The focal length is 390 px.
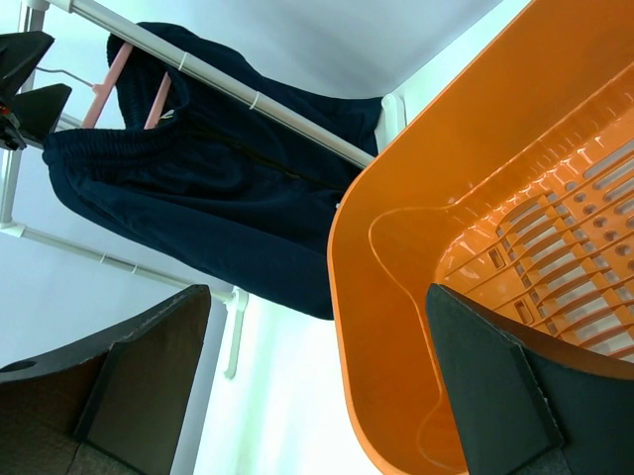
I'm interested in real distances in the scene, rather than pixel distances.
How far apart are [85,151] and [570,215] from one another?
474 millimetres

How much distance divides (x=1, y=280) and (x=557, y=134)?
3.125 feet

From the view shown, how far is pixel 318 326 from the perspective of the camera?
2.087 feet

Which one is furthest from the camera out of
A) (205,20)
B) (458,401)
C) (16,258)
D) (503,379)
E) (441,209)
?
(16,258)

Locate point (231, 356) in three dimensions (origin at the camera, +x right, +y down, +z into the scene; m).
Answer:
(-0.193, 0.247, 0.830)

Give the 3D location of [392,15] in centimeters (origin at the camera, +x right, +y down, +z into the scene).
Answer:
(11.6, -36.8, 62.3)

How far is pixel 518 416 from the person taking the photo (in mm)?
81

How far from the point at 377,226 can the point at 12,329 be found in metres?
0.76

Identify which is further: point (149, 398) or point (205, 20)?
point (205, 20)

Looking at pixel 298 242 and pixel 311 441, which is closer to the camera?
pixel 298 242

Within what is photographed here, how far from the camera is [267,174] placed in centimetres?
52.7

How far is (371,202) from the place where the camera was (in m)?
0.39

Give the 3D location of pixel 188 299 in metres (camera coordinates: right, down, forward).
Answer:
(-0.044, 0.019, 0.128)

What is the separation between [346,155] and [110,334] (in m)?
0.47

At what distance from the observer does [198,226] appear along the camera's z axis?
42.4 cm

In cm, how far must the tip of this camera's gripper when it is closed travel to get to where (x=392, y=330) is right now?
22.5

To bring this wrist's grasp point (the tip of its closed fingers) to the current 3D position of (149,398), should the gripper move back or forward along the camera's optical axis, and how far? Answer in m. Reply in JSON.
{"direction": "back", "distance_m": 0.051}

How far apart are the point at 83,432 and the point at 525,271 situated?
37.2 cm

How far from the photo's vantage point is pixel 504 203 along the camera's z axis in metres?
0.40

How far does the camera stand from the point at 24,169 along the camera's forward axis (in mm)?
836

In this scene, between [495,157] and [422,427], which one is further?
[495,157]

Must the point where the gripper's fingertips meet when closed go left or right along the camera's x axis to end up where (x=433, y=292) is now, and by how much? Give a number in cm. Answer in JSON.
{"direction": "right", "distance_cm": 4.3}

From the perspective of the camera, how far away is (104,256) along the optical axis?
76.1cm

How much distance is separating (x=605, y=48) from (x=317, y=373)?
1.677 ft

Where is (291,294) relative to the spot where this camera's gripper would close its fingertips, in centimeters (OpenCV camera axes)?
(-3.4, 4.4, 31.8)

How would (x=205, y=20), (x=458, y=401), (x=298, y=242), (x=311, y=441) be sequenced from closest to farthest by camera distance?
1. (x=458, y=401)
2. (x=298, y=242)
3. (x=311, y=441)
4. (x=205, y=20)

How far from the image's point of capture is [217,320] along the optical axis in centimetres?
98.4
